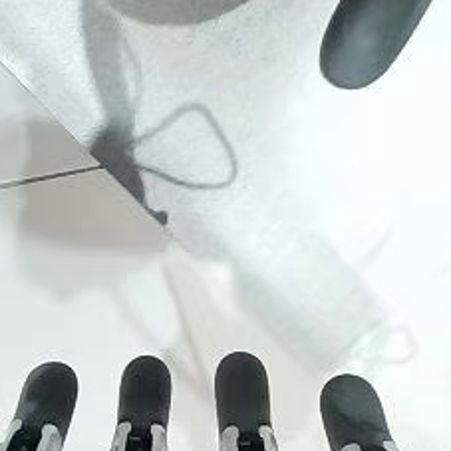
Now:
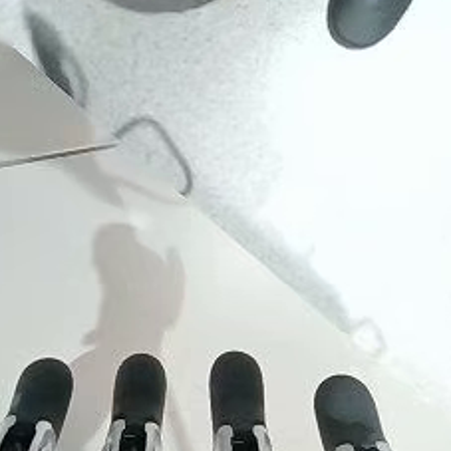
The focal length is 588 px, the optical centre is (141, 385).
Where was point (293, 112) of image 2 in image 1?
[280, 147]
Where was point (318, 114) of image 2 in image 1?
[305, 151]
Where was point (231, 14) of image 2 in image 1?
[224, 47]
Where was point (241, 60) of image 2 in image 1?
[232, 92]
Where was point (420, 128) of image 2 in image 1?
[405, 173]
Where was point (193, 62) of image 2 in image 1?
[184, 90]
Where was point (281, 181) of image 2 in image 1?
[264, 215]
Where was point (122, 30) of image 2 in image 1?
[116, 54]
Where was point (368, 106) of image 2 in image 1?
[355, 147]
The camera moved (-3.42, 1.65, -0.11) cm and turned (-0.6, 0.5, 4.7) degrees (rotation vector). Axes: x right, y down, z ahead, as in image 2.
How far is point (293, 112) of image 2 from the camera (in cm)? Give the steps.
Same point in image 1: (280, 147)
Lens distortion: small
Corrected for the turn = (280, 147) rotated by (0.6, -0.5, -4.7) degrees = (255, 130)
Parallax in x = 255 - 293 = -38 px
Pixels from centre = 255 - 141 = 114 px
Depth = (focal length × move right - pixels from centre × move ahead) / parallax = (588 × (-3.42) - 114 × (-0.11)) / (-38) = (-2010.96 - (-12.54)) / (-38) = -1998.42 / (-38) = 52.6 cm
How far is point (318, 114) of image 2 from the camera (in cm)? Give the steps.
Same point in image 1: (305, 151)
Lens distortion: small
Corrected for the turn = (305, 151) rotated by (0.6, -0.5, -4.7) degrees = (280, 132)
Parallax in x = 280 - 318 = -38 px
Pixels from centre = 280 - 141 = 139 px
Depth = (focal length × move right - pixels from centre × move ahead) / parallax = (588 × (-3.42) - 139 × (-0.11)) / (-38) = (-2010.96 - (-15.29)) / (-38) = -1995.67 / (-38) = 52.5 cm
